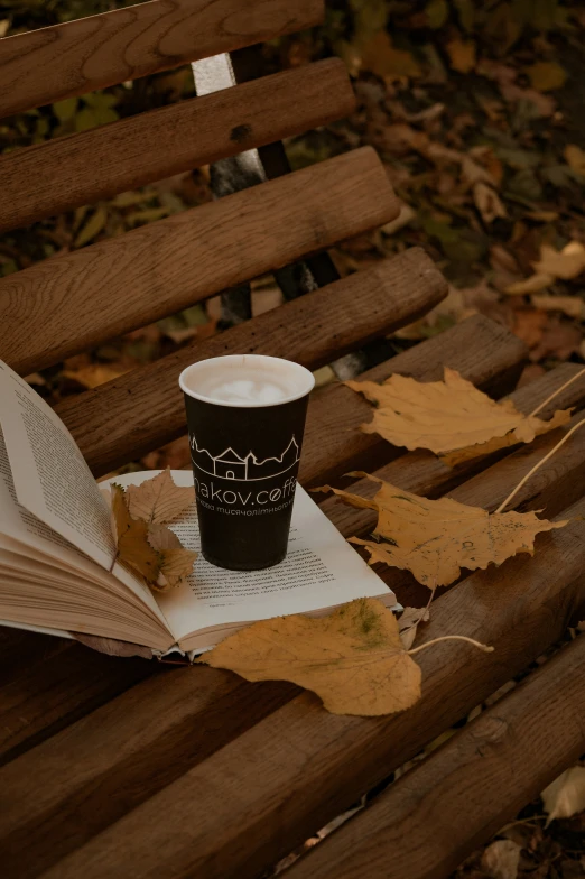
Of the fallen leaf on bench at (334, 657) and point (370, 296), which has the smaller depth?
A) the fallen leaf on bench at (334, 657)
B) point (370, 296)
A
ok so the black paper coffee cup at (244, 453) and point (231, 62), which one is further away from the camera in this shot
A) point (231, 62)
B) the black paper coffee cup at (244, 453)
A
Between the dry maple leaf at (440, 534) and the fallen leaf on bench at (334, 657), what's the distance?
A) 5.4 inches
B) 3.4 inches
A
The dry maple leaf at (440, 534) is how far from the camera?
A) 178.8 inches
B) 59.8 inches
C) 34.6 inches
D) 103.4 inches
C
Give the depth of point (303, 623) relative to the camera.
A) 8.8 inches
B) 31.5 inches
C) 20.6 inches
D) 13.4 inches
B
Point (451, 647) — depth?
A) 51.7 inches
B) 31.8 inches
B
